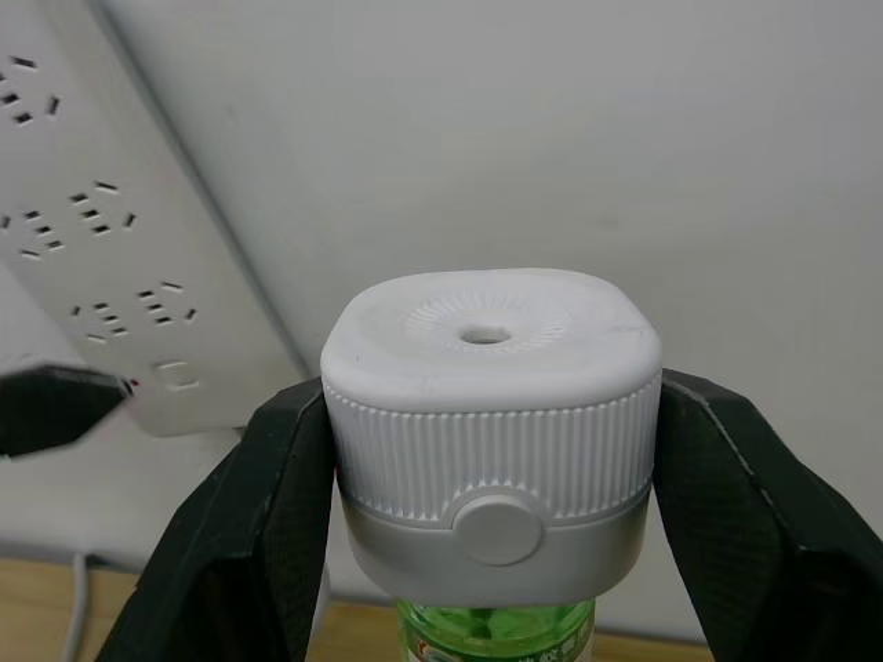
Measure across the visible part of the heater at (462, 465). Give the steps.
True size ≈ 4.9 cm
Edges: (340, 465), (651, 465)
Size in the image = 651 - 340 = 311 px
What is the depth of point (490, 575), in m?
0.081
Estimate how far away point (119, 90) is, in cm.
18.0
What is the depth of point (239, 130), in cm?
20.3
